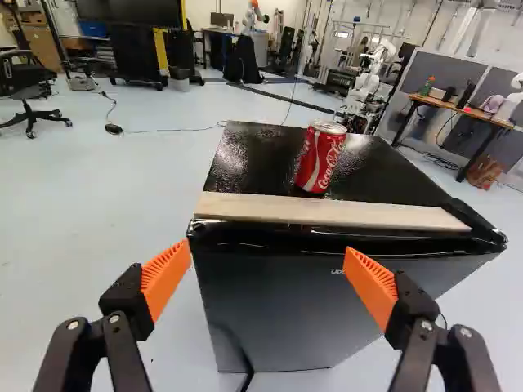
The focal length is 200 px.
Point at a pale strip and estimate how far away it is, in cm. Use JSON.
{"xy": [327, 209], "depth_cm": 30.8}
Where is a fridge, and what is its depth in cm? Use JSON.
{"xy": [274, 302], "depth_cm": 36.1}
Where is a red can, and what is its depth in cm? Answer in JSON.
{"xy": [321, 160], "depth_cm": 28.9}
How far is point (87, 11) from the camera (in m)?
2.711
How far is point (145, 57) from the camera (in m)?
3.251
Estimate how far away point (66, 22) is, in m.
3.298
